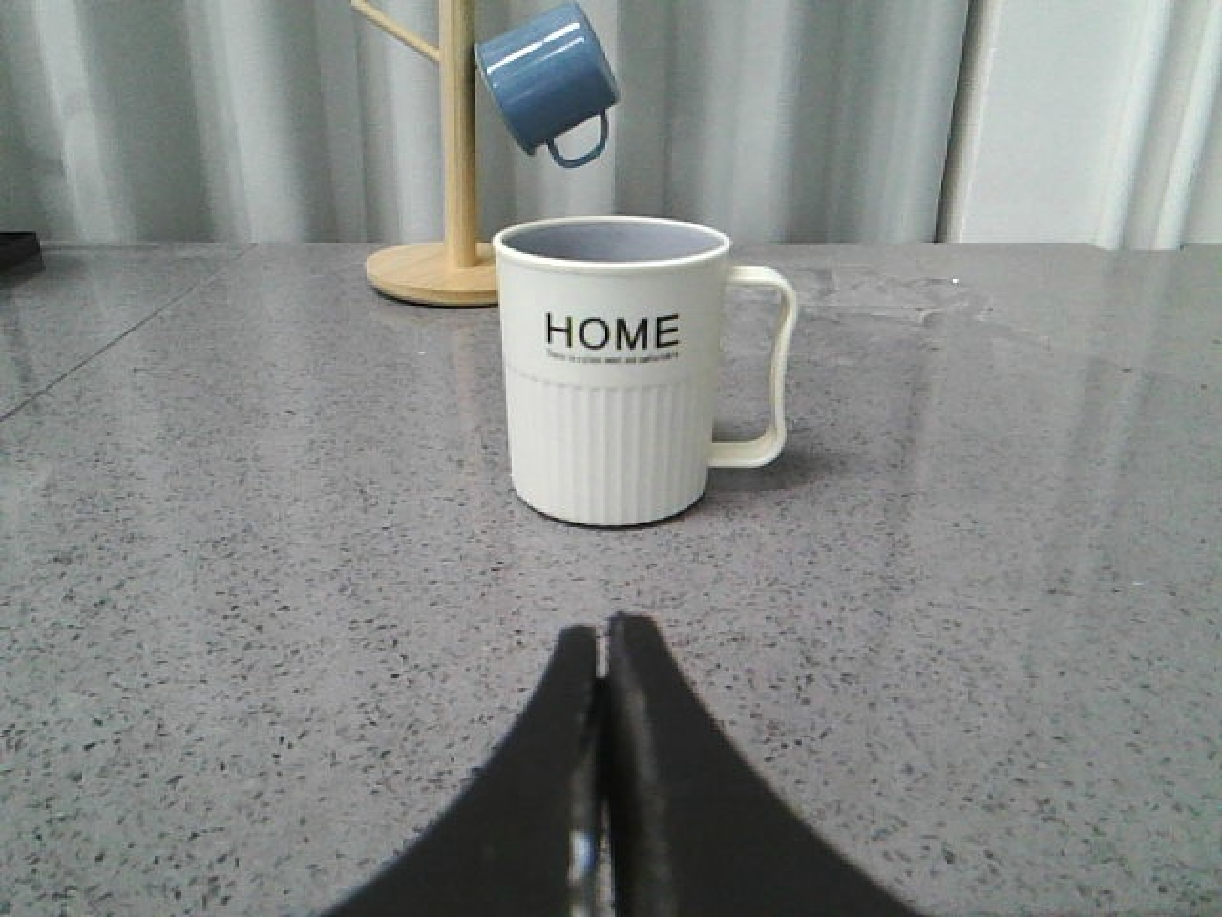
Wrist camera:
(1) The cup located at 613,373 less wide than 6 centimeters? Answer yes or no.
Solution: No
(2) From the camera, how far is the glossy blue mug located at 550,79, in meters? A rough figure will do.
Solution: ~0.55 meters
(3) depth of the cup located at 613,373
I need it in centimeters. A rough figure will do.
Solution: ~31 centimeters
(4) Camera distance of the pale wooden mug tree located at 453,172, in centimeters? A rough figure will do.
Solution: ~61 centimeters
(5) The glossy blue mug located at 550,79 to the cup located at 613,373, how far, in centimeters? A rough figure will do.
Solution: ~31 centimeters
